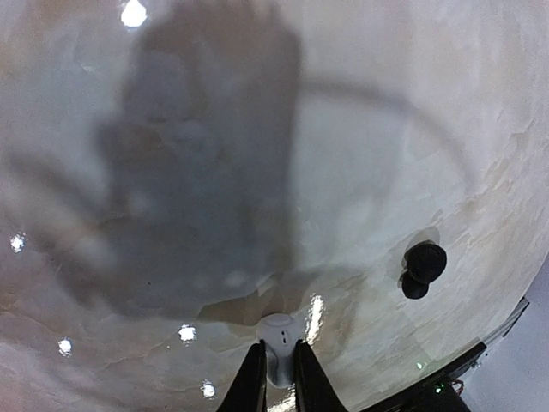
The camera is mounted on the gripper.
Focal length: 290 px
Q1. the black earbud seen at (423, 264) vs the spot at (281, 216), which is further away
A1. The black earbud seen at (423, 264)

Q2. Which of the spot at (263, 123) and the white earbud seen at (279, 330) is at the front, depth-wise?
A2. The spot at (263, 123)

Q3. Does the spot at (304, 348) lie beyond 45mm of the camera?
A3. Yes

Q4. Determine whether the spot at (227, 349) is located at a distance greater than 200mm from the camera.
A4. No

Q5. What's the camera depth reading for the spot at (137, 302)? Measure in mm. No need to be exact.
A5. 81mm

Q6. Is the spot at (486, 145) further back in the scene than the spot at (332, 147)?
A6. Yes

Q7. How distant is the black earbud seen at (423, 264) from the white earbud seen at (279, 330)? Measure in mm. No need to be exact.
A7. 63mm

